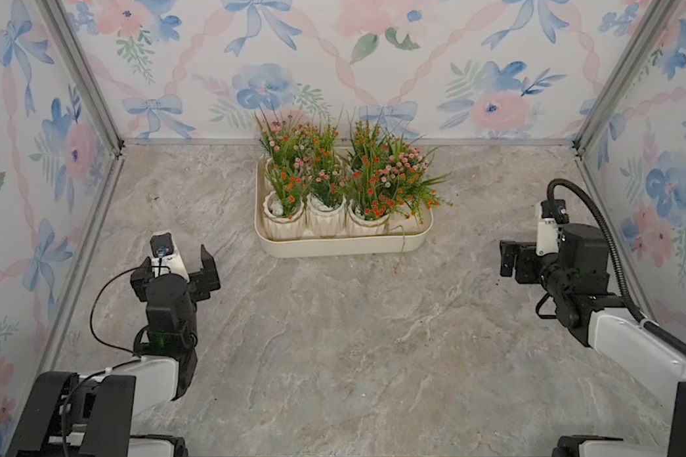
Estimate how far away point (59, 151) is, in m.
1.031
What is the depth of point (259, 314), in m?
0.949
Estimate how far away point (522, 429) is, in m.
0.820
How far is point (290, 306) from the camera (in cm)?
96.0
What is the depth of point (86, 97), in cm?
111.9
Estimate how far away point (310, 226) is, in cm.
104.3
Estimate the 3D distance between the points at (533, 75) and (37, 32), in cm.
105.7
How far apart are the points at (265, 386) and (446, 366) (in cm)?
32.6
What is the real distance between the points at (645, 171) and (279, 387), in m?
0.879
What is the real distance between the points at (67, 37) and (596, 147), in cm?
125.0
